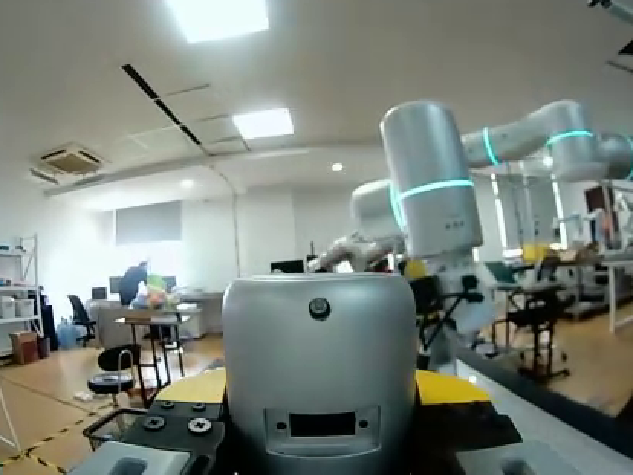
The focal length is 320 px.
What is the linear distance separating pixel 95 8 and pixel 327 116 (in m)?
2.60

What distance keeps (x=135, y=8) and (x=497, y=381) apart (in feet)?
7.90

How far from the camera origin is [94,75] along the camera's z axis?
6.258 ft

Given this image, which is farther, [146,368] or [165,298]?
[146,368]

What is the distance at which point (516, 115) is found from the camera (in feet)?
10.79

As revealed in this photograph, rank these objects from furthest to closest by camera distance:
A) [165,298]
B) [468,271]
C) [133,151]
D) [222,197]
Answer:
[222,197], [133,151], [165,298], [468,271]

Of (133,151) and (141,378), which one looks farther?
(133,151)

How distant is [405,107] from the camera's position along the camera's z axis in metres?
0.36

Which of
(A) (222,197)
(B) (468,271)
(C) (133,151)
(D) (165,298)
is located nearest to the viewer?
(B) (468,271)

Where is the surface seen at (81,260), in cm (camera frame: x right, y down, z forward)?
(-417.3, 41.7, 464.8)

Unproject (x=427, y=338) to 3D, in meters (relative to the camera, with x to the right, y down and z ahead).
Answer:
(0.126, 0.117, 0.345)

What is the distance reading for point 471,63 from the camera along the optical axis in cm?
233.2

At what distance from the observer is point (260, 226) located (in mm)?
5151

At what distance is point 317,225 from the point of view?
204.32 inches

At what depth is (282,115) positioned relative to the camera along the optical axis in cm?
320.1

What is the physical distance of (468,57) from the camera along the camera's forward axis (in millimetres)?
2249

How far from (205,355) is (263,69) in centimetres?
357.2

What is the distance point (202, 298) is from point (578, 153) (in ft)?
17.37

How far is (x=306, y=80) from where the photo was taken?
2.63m

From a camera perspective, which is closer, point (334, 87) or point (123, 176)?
point (334, 87)

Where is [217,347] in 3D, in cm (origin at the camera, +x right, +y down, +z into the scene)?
(-149.6, 166.2, 454.4)

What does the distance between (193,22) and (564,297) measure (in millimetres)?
4944

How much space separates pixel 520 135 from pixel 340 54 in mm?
2072
